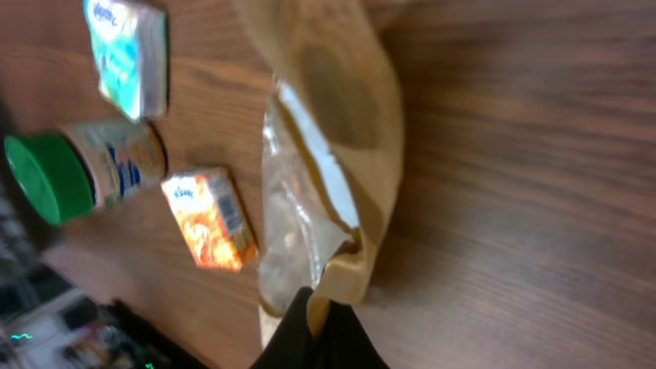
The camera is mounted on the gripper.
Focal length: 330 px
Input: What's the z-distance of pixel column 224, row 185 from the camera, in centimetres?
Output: 23.6
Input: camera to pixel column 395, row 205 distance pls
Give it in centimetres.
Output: 17.9
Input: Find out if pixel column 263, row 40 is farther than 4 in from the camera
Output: Yes.
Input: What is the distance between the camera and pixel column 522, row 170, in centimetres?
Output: 13.9
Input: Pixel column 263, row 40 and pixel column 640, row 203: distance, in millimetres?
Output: 183
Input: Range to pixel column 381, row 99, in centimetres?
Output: 15.9
